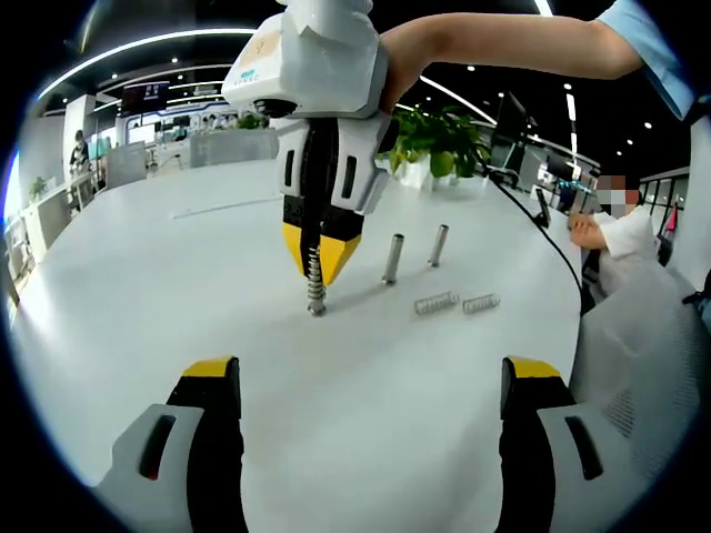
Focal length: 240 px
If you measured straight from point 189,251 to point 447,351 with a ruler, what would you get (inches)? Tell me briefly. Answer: Point 189,251 and point 447,351 sit about 13.0 inches from each other.
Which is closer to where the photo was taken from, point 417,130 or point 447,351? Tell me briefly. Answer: Depth-wise, of point 417,130 and point 447,351, the nearer is point 447,351.
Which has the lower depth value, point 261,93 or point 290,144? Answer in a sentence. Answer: When point 261,93 and point 290,144 are compared by distance to the camera, the closer is point 261,93.
